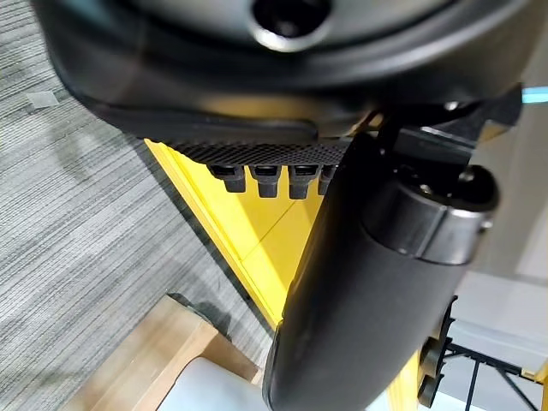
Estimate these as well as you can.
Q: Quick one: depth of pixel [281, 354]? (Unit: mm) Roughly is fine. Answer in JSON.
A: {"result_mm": 81}
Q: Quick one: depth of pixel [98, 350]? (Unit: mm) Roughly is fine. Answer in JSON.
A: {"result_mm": 638}
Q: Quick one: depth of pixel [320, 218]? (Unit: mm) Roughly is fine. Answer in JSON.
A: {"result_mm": 68}
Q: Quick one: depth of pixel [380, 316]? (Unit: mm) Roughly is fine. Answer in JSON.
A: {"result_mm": 61}
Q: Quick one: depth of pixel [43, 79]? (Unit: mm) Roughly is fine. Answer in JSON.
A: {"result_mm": 475}
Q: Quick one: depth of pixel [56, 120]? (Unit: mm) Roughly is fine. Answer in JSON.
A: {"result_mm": 504}
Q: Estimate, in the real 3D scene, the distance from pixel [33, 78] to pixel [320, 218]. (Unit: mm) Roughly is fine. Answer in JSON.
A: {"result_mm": 665}
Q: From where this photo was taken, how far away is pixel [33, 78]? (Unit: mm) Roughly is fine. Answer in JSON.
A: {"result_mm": 466}
